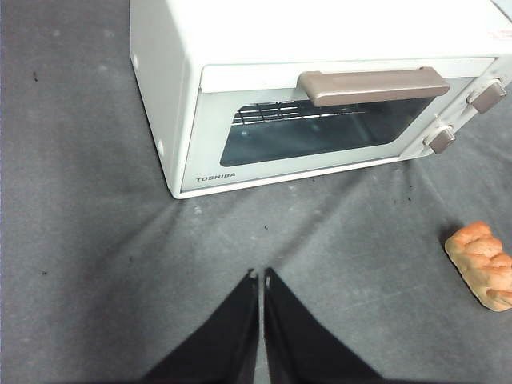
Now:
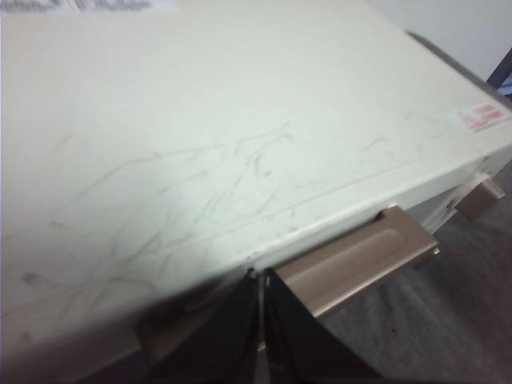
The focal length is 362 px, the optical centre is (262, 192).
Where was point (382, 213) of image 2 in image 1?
[423, 67]
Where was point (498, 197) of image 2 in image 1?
[502, 94]
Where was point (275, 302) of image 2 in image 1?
on the gripper
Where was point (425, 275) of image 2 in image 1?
[441, 175]
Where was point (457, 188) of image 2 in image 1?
[474, 81]
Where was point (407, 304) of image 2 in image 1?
[423, 187]
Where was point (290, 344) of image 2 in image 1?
on the gripper
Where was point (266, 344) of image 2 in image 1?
on the gripper
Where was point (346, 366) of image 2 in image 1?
on the gripper
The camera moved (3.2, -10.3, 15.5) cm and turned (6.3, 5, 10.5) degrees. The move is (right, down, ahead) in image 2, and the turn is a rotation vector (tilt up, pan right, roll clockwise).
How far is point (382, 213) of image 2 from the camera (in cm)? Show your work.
In image 1: (423, 67)
Lens distortion: small
Without the rotation = (423, 67) rotated by (-6.3, -5, -10.5) degrees = (362, 91)
Shift in y = 91 - 213 = -122 px
Pixels from centre = 91 - 192 = -101 px
Depth = (focal length × move down - pixels from centre × move ahead) / shift = (362 × (-10.3) - (-101) × 15.5) / (-122) = (-3728.6 - (-1565.5)) / (-122) = -2163.1 / (-122) = 17.7 cm
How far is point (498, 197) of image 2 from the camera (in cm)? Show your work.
In image 1: (502, 94)
Lens distortion: small
Without the rotation = (502, 94) rotated by (-6.3, -5, -10.5) degrees = (437, 103)
Shift in y = 103 - 197 = -94 px
Pixels from centre = 103 - 192 = -89 px
Depth = (focal length × move down - pixels from centre × move ahead) / shift = (362 × (-10.3) - (-89) × 15.5) / (-94) = (-3728.6 - (-1379.5)) / (-94) = -2349.1 / (-94) = 25.0 cm
